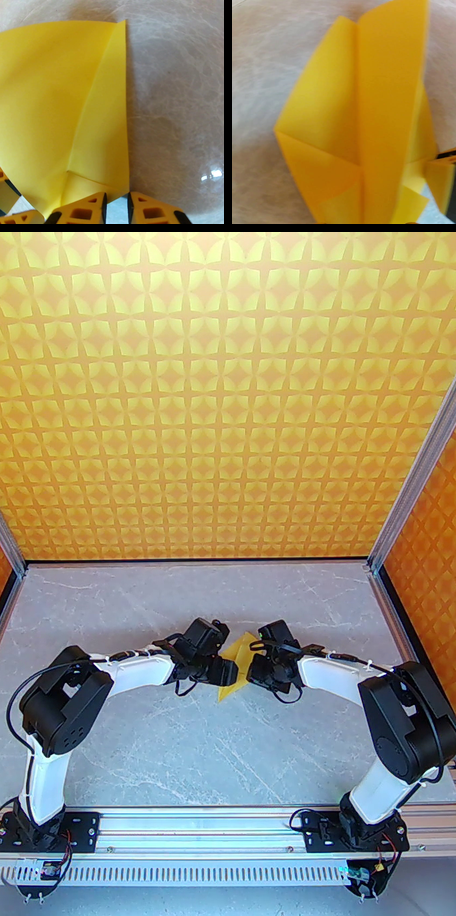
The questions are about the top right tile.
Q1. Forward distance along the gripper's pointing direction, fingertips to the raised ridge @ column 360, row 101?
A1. Approximately 53 mm.

